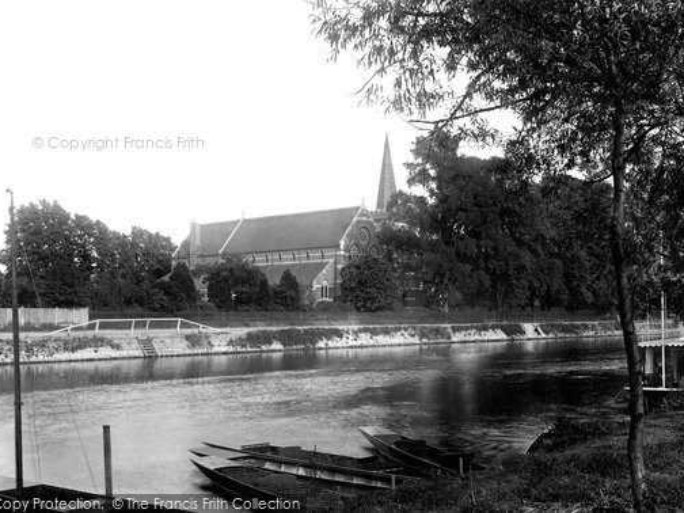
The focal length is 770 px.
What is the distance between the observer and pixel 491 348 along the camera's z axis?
71.7 m

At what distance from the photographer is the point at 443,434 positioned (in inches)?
933

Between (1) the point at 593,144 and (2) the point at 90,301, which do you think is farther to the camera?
(2) the point at 90,301

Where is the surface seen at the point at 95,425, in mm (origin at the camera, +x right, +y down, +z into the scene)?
(-8420, 5776, 26202)

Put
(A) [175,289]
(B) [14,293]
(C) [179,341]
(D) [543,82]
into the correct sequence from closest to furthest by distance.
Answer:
(D) [543,82], (B) [14,293], (C) [179,341], (A) [175,289]

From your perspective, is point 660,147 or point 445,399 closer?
point 660,147

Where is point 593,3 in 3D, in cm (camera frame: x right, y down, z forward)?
(294, -295, 892)

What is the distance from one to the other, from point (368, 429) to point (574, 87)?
42.9 feet

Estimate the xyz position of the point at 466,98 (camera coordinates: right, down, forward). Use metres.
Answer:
(1.79, -2.28, 11.06)

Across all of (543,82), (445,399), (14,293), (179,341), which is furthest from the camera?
(179,341)

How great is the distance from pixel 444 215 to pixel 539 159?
65.8 metres

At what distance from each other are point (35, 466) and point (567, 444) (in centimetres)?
1344

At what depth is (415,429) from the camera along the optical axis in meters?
24.8

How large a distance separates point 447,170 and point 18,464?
64.6 metres

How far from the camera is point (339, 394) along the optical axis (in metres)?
34.5

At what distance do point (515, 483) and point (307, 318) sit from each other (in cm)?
5770

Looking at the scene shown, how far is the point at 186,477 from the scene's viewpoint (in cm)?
1825

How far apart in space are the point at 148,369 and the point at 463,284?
3982 cm

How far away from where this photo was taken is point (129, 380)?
3966 centimetres

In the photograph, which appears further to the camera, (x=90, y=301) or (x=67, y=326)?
(x=90, y=301)

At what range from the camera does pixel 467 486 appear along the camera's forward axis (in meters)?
12.0

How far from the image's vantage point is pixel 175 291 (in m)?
68.4

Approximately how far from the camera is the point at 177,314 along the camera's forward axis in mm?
62423
